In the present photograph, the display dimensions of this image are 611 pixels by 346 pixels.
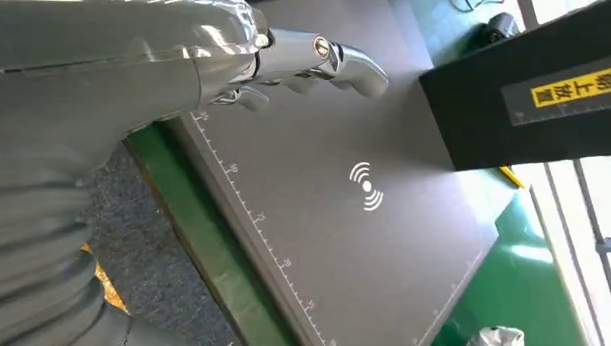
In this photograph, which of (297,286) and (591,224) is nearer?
(297,286)

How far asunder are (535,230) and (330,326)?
2.106 feet

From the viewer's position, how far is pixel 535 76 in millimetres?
304

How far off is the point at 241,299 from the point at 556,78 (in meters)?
0.358

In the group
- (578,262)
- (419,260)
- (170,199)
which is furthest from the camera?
(578,262)

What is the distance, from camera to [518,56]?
0.309m

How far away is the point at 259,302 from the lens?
0.891 ft

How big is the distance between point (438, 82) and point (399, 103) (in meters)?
0.060

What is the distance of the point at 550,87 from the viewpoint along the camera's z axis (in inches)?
11.76

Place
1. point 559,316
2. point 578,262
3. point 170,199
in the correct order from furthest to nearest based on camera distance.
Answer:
point 578,262
point 559,316
point 170,199

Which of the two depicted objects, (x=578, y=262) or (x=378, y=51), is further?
(x=578, y=262)

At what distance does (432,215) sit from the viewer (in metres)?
0.378

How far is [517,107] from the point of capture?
326 millimetres

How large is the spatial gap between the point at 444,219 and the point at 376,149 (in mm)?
139

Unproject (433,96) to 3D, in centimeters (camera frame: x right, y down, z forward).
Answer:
(16.3, -9.7, 39.2)

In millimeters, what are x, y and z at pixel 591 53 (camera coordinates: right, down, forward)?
(253, -106, 269)

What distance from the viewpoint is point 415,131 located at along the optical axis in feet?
1.243

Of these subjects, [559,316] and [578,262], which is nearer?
[559,316]

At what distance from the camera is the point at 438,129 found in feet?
1.330

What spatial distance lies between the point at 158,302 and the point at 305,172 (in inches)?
31.11

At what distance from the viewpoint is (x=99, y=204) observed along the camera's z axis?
81.5 centimetres

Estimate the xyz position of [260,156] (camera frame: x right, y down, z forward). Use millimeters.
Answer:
(-38, -14, 263)

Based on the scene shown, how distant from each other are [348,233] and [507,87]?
23.2 cm
